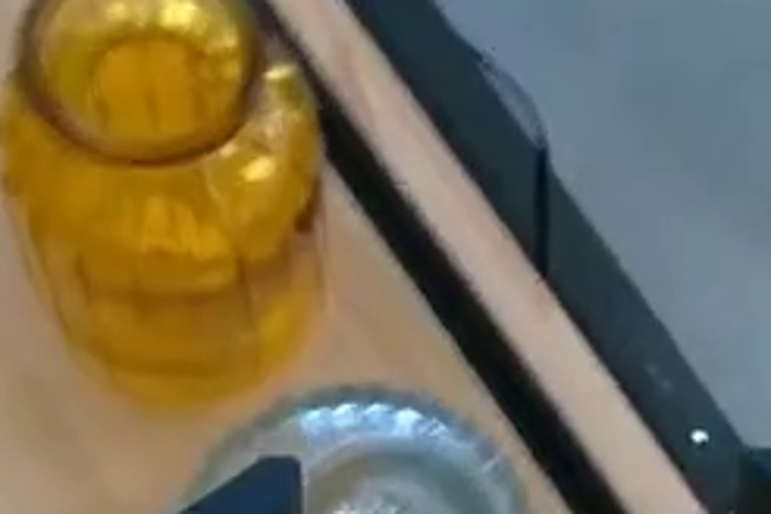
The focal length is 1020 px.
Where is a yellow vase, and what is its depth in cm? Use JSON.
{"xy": [161, 148], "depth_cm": 14.5}
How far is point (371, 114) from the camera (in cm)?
30.7
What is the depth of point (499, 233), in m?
0.313
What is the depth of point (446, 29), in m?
0.713
